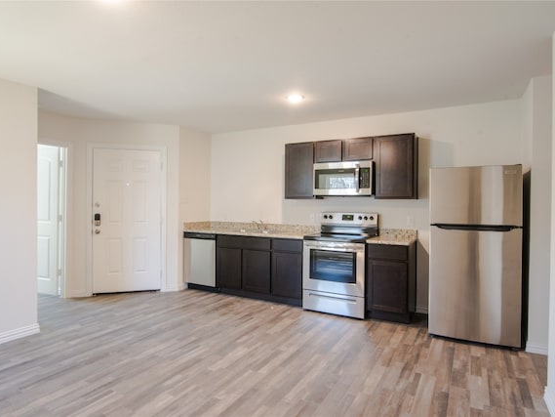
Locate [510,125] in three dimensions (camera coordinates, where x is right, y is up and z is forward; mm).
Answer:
(2496, 888, 3758)

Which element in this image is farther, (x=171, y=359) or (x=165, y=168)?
(x=165, y=168)

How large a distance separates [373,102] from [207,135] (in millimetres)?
2828

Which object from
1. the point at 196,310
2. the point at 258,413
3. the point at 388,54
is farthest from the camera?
the point at 196,310

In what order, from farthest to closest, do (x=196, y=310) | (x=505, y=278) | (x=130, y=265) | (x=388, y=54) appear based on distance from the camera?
(x=130, y=265) → (x=196, y=310) → (x=505, y=278) → (x=388, y=54)

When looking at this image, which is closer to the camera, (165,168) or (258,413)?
(258,413)

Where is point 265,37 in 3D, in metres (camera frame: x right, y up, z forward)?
(-0.08, 1.15, 2.35)

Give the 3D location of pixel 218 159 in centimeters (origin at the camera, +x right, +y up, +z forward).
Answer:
(-95, 79, 564)

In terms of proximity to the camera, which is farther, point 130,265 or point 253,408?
point 130,265

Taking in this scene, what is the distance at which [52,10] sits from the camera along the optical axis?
203 cm

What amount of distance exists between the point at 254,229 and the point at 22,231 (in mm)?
2852

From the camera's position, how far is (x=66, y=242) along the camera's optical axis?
14.8 ft

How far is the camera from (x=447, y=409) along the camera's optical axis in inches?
85.5

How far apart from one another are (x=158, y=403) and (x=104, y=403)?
0.33 m

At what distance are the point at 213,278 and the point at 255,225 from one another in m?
1.00

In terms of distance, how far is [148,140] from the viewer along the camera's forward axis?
4946 mm

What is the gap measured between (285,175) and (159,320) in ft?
7.78

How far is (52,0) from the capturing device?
193 centimetres

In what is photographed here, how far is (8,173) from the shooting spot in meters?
3.15

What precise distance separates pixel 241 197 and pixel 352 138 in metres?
1.95

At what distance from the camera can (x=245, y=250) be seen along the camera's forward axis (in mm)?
4668

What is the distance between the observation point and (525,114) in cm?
345

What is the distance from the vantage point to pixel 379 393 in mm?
2357
